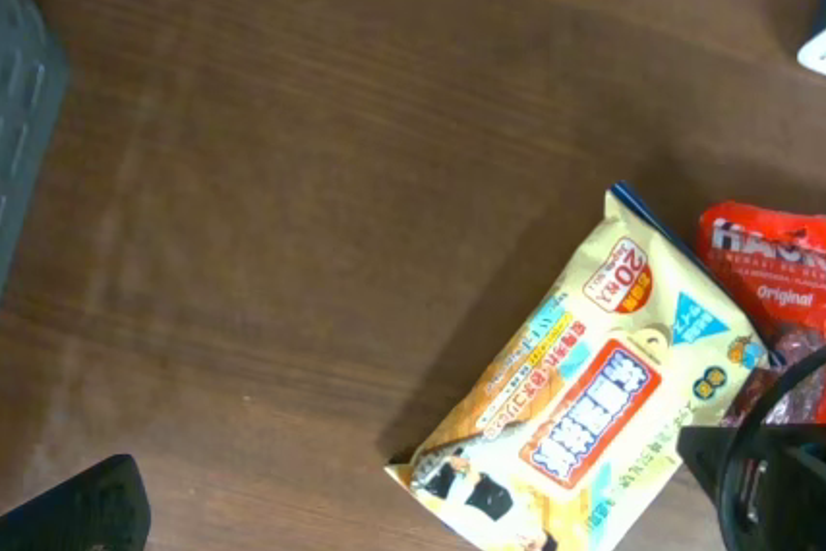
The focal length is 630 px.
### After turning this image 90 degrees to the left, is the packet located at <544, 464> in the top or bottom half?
Top.

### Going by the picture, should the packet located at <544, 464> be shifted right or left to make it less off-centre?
Left.

